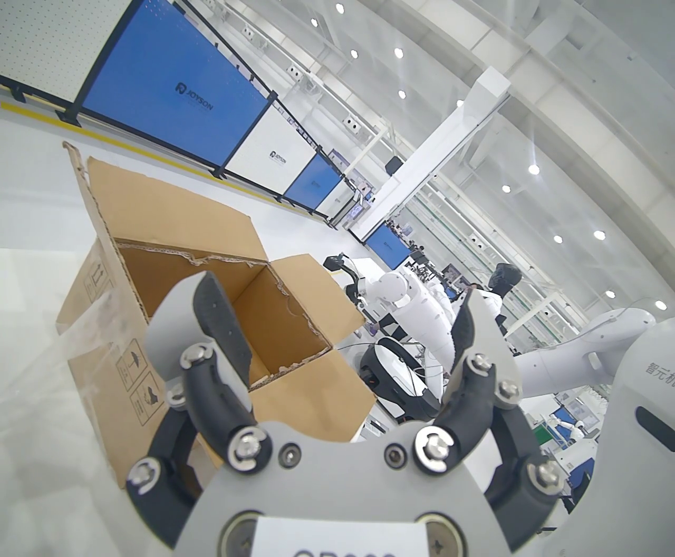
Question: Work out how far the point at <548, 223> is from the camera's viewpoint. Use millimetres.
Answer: 8501 mm

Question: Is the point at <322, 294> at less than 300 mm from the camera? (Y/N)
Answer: N

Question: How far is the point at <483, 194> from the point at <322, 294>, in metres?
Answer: 10.507 m

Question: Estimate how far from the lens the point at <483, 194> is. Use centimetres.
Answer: 916.3 cm

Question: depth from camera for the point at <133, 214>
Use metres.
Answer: 0.319 m

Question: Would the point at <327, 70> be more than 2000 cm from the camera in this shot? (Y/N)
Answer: N

